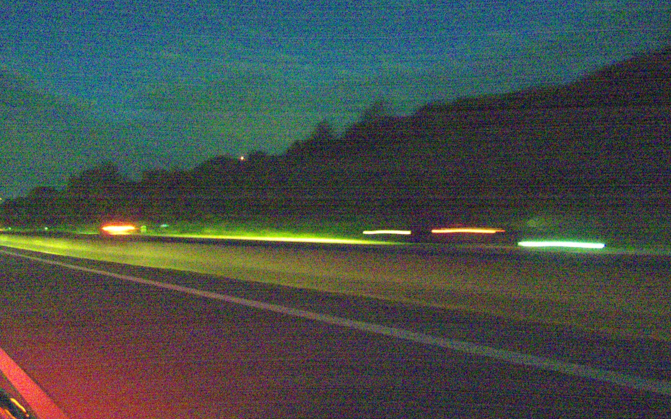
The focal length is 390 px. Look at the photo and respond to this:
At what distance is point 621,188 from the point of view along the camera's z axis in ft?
83.4

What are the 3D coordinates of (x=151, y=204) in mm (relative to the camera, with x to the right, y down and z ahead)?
(-36109, -1031, 76070)

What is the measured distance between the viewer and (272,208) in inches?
1729

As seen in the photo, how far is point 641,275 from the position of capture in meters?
4.92

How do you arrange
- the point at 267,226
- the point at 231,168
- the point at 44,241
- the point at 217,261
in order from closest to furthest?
the point at 217,261 → the point at 44,241 → the point at 267,226 → the point at 231,168

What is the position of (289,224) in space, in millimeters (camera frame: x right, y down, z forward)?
(-4843, 1607, 41282)

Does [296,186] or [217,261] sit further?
[296,186]

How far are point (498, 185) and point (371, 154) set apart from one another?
73.8 feet

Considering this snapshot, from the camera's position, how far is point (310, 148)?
57.1 metres

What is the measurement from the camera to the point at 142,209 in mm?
70650

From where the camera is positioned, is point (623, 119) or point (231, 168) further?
point (231, 168)

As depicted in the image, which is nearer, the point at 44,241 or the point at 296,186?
the point at 44,241

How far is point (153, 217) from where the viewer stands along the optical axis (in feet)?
204

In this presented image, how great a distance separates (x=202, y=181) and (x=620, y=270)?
6974 cm

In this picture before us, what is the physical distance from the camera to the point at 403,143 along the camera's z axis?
153 ft

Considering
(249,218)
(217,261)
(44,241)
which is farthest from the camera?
(249,218)

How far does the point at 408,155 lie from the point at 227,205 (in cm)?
2493

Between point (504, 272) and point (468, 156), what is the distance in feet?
112

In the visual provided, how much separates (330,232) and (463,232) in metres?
18.7

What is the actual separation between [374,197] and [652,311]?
3124cm

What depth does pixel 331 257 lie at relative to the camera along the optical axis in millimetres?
8172

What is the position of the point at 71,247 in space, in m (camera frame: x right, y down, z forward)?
(-12.59, 1.76, 18.42)

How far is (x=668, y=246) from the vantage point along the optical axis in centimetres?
1795
